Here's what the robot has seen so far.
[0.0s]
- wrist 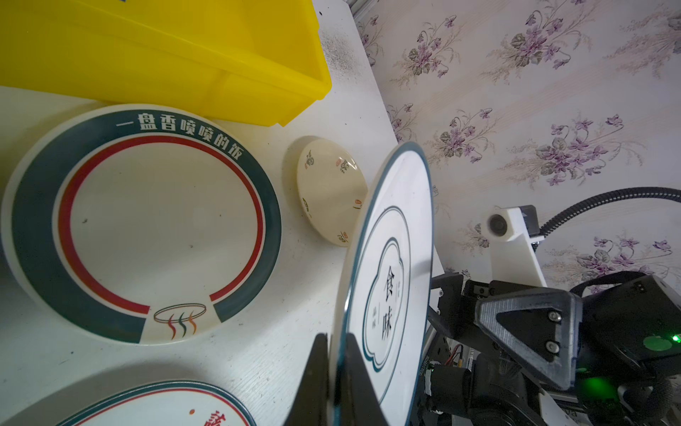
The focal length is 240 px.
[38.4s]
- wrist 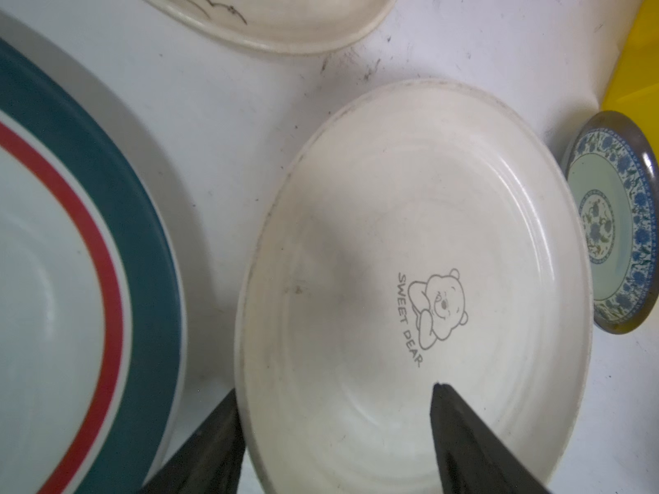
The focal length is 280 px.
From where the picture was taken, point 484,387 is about 14.4 centimetres away.
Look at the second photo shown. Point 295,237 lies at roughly 10.9 centimetres from the camera.
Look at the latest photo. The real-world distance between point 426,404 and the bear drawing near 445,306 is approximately 4.6 centimetres.
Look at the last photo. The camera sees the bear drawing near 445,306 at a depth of 13.8 centimetres.
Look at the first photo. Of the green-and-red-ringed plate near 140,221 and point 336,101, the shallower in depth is the green-and-red-ringed plate near 140,221.
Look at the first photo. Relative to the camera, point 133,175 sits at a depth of 18.5 centimetres.
